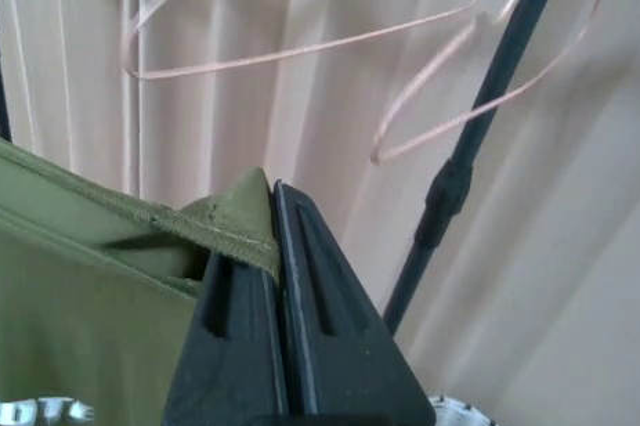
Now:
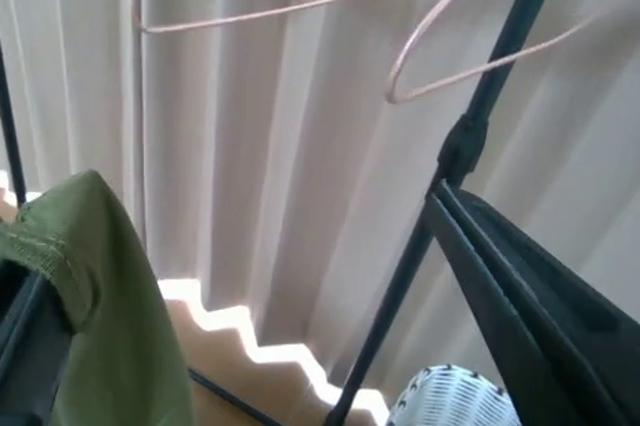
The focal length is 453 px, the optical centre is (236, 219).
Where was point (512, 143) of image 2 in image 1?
[499, 178]
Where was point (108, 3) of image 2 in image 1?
[109, 39]
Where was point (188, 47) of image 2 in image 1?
[186, 82]
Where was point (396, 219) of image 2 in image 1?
[389, 249]
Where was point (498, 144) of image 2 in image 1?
[486, 180]
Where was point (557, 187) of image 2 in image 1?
[545, 221]
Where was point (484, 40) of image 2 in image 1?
[470, 81]
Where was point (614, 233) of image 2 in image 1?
[601, 266]
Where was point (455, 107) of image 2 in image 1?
[444, 143]
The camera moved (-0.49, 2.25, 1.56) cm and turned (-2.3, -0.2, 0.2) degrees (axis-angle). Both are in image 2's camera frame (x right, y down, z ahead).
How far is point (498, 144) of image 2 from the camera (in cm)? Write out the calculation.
In image 1: (486, 180)
Lens distortion: small
Corrected for the turn = (486, 180) rotated by (2.3, 0.2, -0.2) degrees = (489, 161)
Shift in y = 161 - 144 = 17 px
Pixels from centre = 161 - 219 = -58 px
Depth = (focal length * move down - pixels from centre * move ahead) / shift = (453 * 2.25 - (-58) * 1.56) / 17 = (1019.25 - (-90.48)) / 17 = 1109.73 / 17 = 65.3 cm
